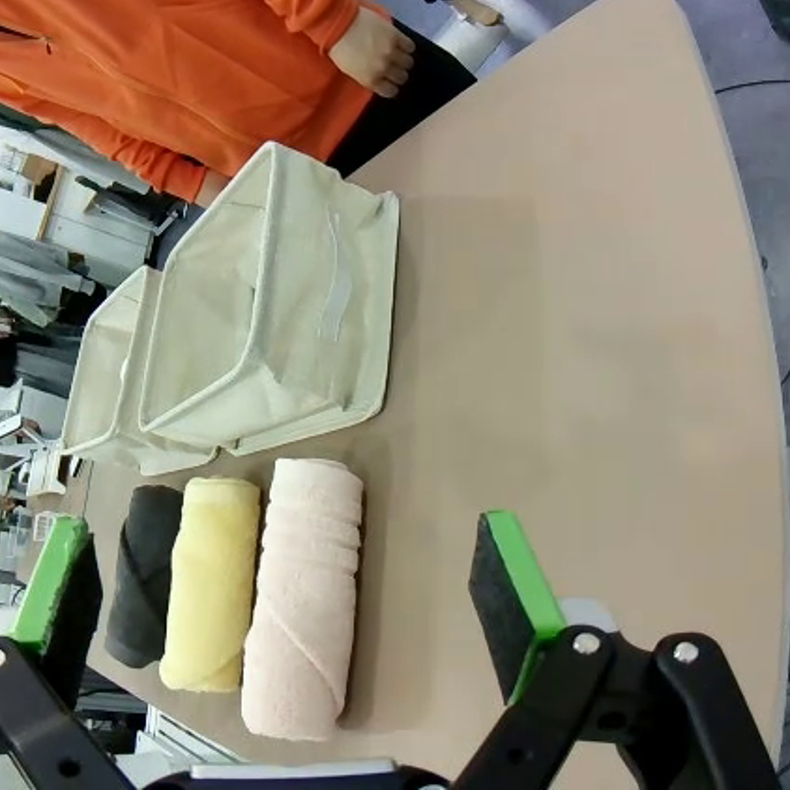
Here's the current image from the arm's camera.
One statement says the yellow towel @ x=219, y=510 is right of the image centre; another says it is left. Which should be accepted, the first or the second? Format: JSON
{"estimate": "the second"}
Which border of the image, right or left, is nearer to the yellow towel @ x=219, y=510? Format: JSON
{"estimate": "left"}
